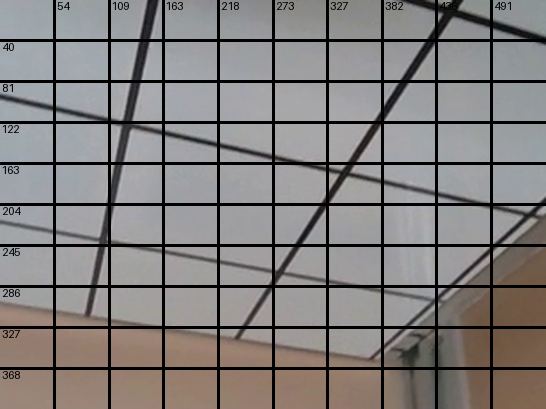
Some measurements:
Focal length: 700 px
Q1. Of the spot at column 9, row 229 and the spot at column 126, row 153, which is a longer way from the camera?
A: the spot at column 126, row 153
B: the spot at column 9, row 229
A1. B

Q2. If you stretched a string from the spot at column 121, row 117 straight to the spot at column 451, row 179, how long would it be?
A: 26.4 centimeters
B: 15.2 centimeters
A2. B

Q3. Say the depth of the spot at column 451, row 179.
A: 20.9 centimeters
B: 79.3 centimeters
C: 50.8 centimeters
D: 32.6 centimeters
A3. D

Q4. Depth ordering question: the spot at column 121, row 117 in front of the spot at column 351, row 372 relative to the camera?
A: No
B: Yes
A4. B

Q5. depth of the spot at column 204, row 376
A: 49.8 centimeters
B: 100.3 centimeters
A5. A

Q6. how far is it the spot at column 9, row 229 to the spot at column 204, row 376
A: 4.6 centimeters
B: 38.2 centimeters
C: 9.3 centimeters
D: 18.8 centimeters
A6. D

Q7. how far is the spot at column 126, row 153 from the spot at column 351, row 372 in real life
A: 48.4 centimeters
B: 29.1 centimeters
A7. B

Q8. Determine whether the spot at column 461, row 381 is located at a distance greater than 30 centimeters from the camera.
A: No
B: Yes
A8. B

